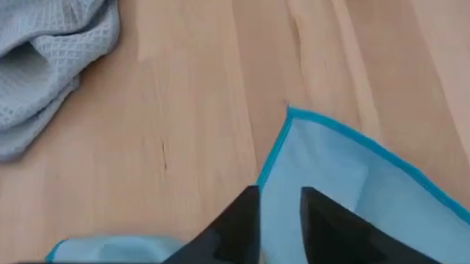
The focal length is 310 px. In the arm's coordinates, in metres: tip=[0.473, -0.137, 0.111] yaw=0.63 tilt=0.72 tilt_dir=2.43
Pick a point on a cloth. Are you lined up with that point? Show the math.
Cloth: at (28, 31)
Spot straight below the gripper: (296, 237)
Gap right in the image ≈ -0.238 m
Gap up in the image ≈ 0.186 m
Image right, in the arm's axes = (cos(yaw), sin(yaw)) = (cos(0.63), sin(0.63)) = (0.808, 0.589)
Image up, in the arm's axes = (-sin(yaw), cos(yaw)) = (-0.589, 0.808)
Move = gap right × image right + gap up × image up = -0.238 × (0.808, 0.589) + 0.186 × (-0.589, 0.808) = (-0.302, 0.010) m
New position = tip + move = (0.473, -0.137) + (-0.302, 0.010) = (0.171, -0.127) m
Length of the move = √((-0.302)² + 0.010²) = 0.302 m
Lined up (within 0.02 m)? 0.302 ≥ 0.02, so no
